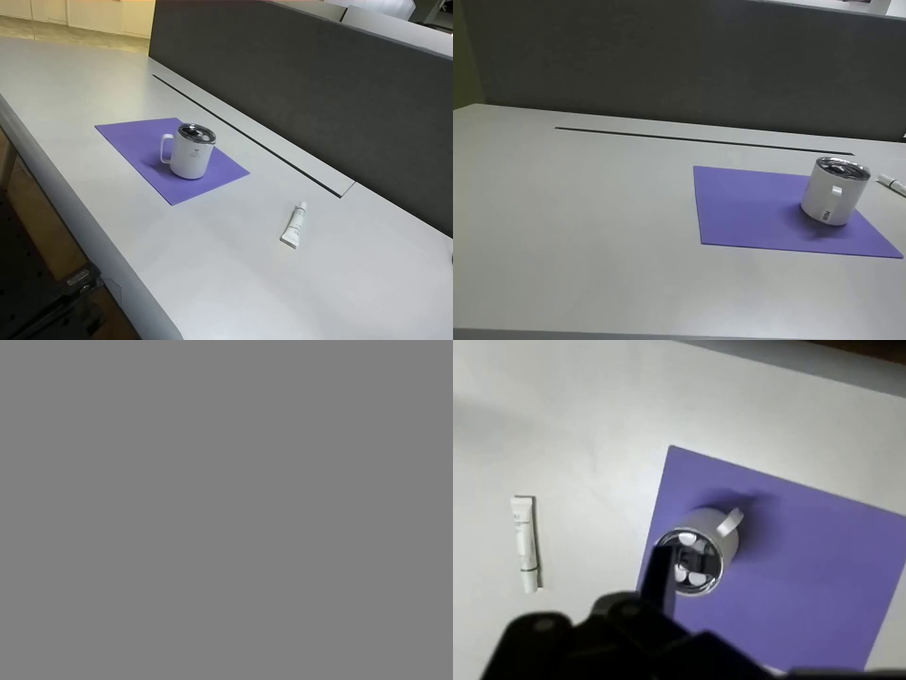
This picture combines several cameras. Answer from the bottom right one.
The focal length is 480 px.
the lid at <697, 562> vs the surface at <595, 562> nearer camera ... lid at <697, 562>
depth of the surface at <762, 591> (millimeters) ... 641
camera-to-surface at <614, 542> distance (millimeters) ... 690
farther item, the surface at <770, 375> vs the surface at <529, 433> ... surface at <529, 433>
line length the lid at <697, 562> to the surface at <529, 433> (millimeters) ... 312
range the surface at <614, 542> to the surface at <641, 475> (millimeters) ... 108
